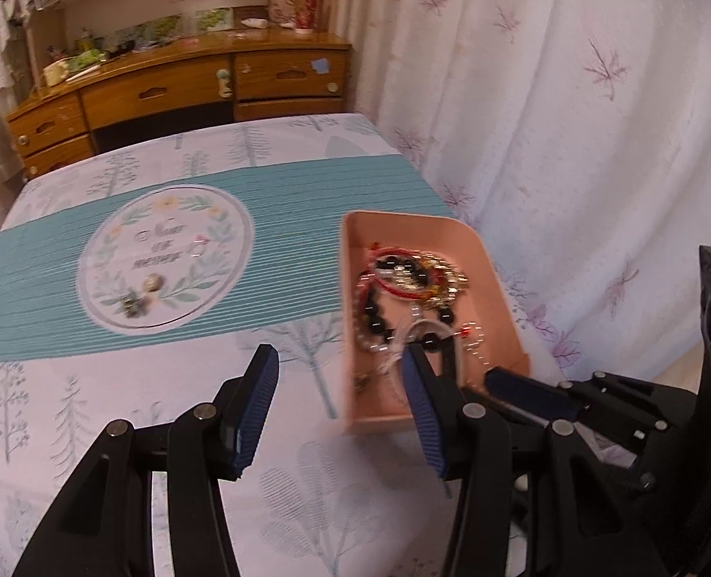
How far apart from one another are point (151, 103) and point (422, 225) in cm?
87.9

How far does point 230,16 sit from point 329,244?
1.291 meters

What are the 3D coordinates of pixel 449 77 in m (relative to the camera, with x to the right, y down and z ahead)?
(0.166, -0.357, 0.426)

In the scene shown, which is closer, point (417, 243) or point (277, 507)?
point (277, 507)

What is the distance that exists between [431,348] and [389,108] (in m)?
0.601

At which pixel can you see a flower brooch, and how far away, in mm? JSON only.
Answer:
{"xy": [132, 303], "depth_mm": 226}

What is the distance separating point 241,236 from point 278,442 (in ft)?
0.645

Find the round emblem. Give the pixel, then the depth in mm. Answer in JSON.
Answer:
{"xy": [162, 262], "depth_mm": 258}

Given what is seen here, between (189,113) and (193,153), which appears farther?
(189,113)

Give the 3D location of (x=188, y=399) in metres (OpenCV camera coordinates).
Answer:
(-0.120, 0.083, 0.193)

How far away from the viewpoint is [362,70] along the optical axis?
2.320 ft

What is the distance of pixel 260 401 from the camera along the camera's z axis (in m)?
0.088

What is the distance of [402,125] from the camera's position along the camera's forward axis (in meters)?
0.646

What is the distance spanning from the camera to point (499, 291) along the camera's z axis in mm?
236

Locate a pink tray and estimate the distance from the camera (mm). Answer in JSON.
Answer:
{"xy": [482, 252], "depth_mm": 263}

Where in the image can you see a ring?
(198, 249)

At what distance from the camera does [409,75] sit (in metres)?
0.539

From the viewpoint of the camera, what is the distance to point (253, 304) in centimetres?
24.9

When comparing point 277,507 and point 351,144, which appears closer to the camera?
point 277,507

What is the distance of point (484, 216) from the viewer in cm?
44.2

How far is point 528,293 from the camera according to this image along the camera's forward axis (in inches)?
17.10
